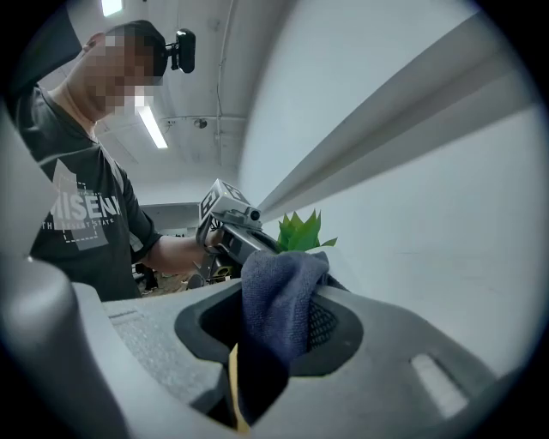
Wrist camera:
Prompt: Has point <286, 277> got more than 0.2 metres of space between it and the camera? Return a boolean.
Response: False

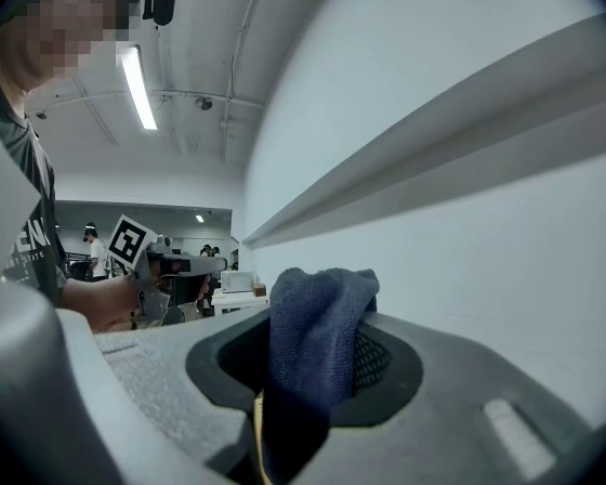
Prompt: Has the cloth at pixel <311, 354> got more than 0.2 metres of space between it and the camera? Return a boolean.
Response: False

